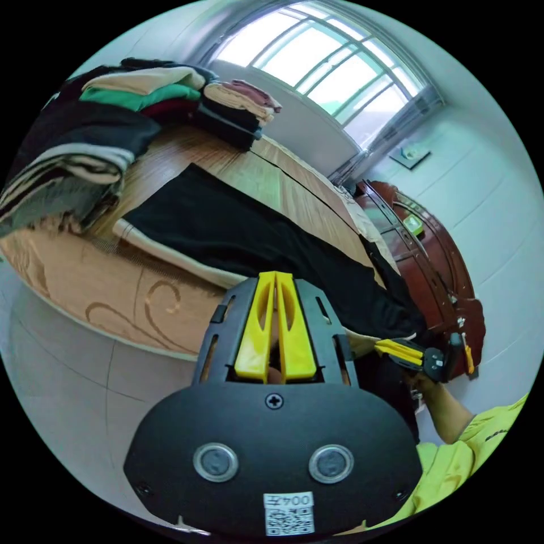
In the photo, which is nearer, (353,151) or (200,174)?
(200,174)

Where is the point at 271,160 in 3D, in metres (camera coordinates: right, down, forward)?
(-0.012, -0.762, 0.875)

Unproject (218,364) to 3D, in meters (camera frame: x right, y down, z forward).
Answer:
(-0.024, 0.038, 0.062)

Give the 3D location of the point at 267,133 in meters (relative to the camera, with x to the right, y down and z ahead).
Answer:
(-0.094, -2.303, 1.935)

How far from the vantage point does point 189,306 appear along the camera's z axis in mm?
238

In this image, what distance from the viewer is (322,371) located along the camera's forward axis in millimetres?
60

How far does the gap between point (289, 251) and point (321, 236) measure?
312mm

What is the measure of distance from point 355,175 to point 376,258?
2441mm

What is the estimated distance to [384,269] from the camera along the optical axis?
1040 millimetres

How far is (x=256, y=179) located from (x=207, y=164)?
0.706 ft

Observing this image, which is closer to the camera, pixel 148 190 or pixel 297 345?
pixel 297 345

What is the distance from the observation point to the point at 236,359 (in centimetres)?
6.5

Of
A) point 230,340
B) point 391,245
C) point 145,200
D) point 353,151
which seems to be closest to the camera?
point 230,340

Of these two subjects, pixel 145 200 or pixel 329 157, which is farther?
pixel 329 157

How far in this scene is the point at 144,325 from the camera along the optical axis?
0.670 ft

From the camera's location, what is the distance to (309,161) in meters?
2.367

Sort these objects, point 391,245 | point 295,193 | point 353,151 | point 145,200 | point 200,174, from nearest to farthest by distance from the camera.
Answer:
point 145,200 < point 200,174 < point 295,193 < point 391,245 < point 353,151

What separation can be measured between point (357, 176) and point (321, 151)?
880 mm

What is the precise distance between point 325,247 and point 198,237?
0.439 m

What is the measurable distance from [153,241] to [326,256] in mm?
511

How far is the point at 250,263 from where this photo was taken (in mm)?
308

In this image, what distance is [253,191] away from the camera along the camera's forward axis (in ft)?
1.679

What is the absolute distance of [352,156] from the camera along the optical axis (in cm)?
224.3
